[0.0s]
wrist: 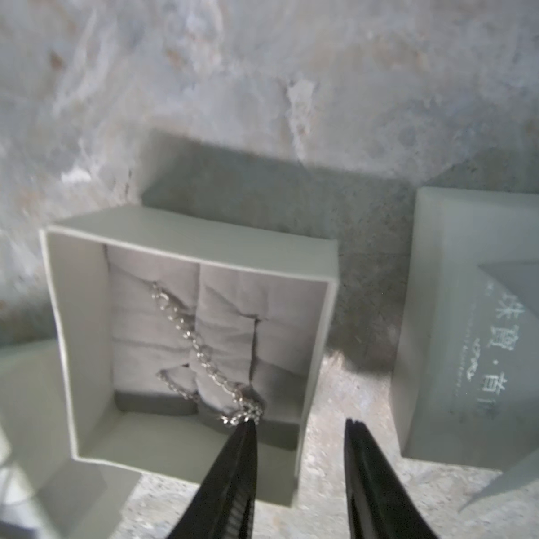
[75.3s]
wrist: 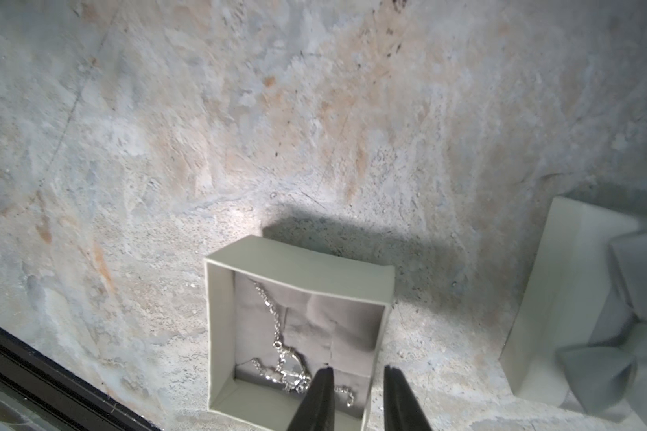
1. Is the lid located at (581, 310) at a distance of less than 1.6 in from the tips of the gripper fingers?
No.
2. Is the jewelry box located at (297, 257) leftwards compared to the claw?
Yes.
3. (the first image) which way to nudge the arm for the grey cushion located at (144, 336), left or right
left
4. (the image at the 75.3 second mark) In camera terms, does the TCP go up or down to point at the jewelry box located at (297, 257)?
up
